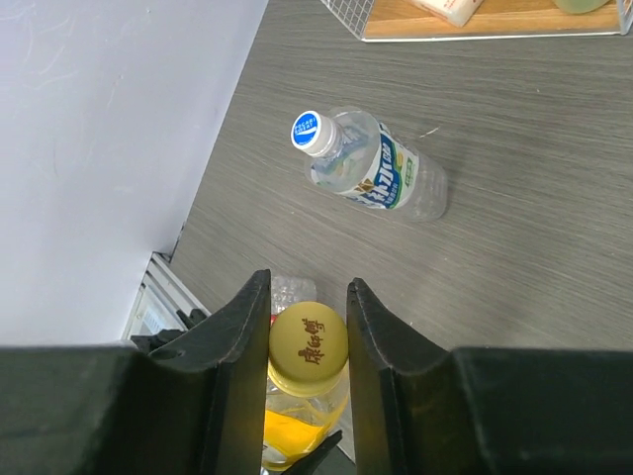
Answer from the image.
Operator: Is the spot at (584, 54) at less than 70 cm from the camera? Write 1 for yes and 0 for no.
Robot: 1
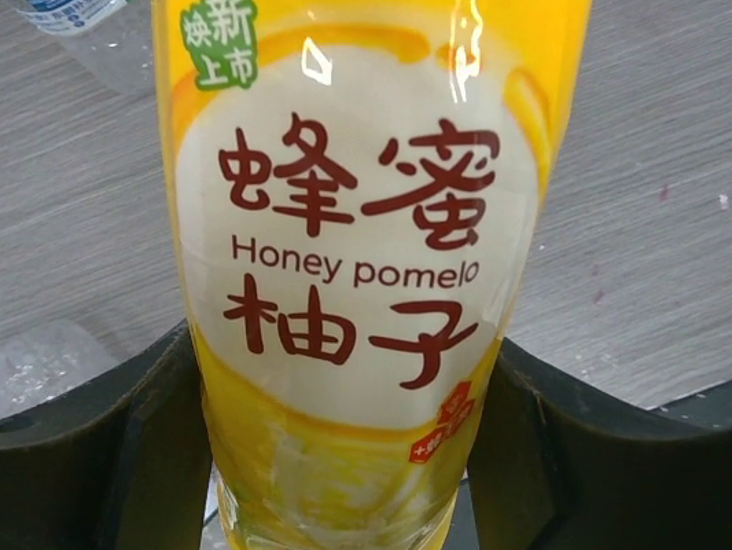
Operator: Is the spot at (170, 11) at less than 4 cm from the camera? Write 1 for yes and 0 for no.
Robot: 0
